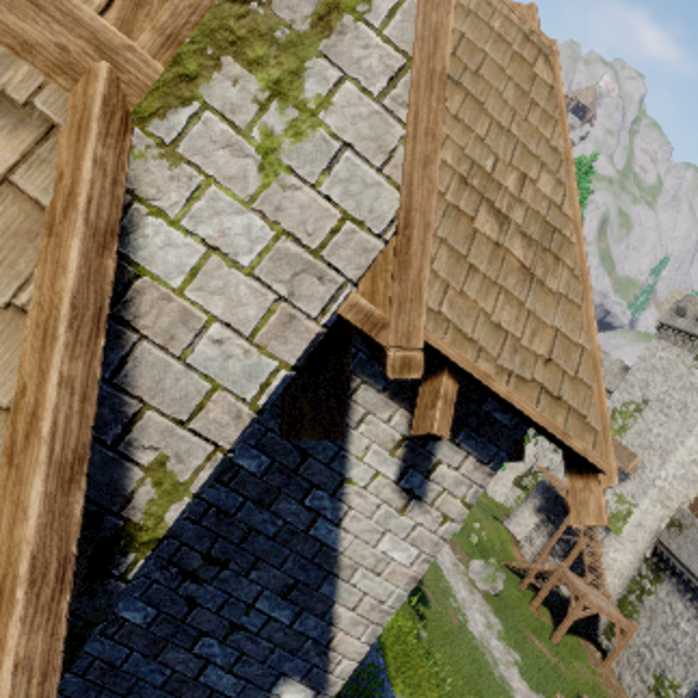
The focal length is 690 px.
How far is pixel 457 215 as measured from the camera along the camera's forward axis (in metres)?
5.67

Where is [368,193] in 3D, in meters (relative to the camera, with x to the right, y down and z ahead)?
(0.08, -0.56, 2.39)

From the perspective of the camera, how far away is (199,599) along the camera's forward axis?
20.0 ft

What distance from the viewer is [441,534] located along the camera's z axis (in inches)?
248

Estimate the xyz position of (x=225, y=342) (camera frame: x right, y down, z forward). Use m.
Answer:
(-0.41, -0.04, 2.46)

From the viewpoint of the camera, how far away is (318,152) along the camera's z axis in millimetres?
2334

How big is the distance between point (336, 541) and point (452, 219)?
114 inches

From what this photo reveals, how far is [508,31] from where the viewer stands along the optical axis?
647 centimetres

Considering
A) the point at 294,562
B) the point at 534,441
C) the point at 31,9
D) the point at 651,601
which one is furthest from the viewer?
the point at 534,441

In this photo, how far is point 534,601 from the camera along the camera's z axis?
1663 inches

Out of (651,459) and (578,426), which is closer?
(578,426)

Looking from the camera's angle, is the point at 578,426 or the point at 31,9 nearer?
the point at 31,9

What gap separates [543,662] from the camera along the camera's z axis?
120 ft

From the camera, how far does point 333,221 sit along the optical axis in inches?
94.6

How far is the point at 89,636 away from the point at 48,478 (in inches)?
42.3

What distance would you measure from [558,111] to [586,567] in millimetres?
41692

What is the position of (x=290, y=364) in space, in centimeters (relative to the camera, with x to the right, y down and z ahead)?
(-19, 4, 252)

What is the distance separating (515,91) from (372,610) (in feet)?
16.2

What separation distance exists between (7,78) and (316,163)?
956 millimetres

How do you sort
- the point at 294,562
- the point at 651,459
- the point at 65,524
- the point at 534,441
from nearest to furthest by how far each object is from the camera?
1. the point at 65,524
2. the point at 294,562
3. the point at 651,459
4. the point at 534,441

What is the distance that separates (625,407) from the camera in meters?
50.7

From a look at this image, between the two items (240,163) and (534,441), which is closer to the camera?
(240,163)

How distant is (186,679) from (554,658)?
3672 cm
